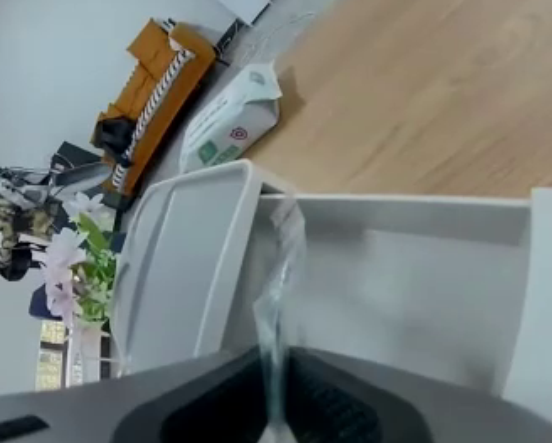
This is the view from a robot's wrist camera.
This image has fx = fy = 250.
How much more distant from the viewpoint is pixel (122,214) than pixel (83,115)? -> ~0.83m.
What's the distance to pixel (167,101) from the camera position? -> ~2.08m.
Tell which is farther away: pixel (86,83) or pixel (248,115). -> Pixel (86,83).
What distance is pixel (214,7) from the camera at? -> ~2.09m.
